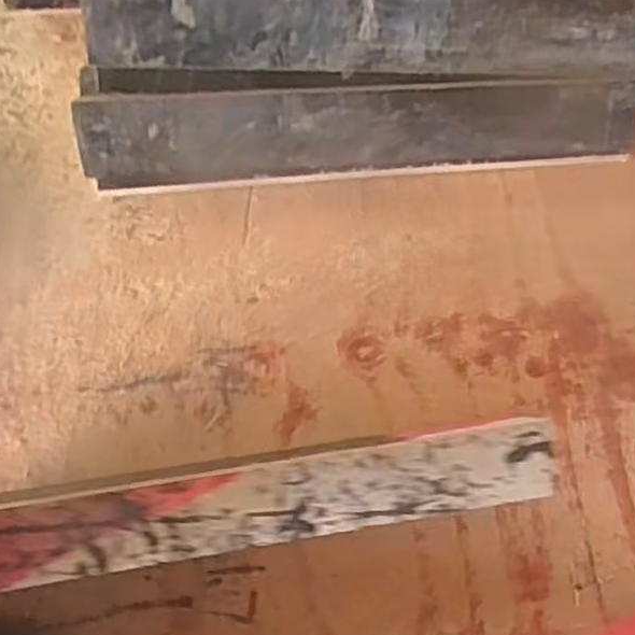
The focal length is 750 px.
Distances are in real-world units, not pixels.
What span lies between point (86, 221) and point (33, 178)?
0.046 metres

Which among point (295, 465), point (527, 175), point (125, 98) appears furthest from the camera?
point (527, 175)

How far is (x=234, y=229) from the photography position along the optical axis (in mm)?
527

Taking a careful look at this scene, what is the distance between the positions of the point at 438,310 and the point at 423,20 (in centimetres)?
18.5

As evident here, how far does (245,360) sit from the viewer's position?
0.511m

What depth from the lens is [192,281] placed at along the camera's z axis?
20.48 inches

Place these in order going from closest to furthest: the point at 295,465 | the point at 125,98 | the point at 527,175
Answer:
the point at 295,465, the point at 125,98, the point at 527,175

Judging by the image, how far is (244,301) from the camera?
517mm

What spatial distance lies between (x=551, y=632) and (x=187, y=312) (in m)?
0.331

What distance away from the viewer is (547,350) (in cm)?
52.1

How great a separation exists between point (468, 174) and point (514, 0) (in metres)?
0.115

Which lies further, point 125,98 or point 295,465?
point 125,98

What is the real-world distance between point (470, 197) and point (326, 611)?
304 mm

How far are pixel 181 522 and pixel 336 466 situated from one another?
0.310ft

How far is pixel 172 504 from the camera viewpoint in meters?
0.428

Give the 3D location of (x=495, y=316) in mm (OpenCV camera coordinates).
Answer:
(126, 0, 521)

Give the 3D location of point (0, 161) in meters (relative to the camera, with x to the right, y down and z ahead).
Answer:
(-0.211, -0.103, 0.530)

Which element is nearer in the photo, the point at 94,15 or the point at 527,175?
the point at 94,15

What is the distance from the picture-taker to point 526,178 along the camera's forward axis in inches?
21.17

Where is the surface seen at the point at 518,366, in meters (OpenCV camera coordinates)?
(0.142, 0.035, 0.519)

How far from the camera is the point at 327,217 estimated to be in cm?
52.8

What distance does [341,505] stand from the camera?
0.438 metres

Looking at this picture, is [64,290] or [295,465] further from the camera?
[64,290]
